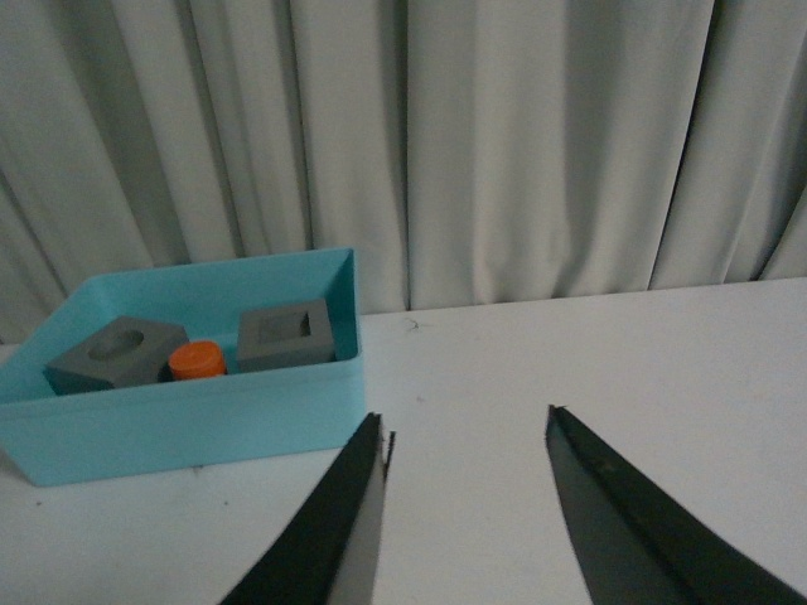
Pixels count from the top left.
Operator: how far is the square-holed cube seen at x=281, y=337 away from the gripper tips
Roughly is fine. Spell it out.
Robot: Forty-one centimetres
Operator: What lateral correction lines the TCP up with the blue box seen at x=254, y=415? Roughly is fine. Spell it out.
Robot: Left: fourteen centimetres
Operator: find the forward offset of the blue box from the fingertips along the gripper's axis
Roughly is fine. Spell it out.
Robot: Twenty-five centimetres
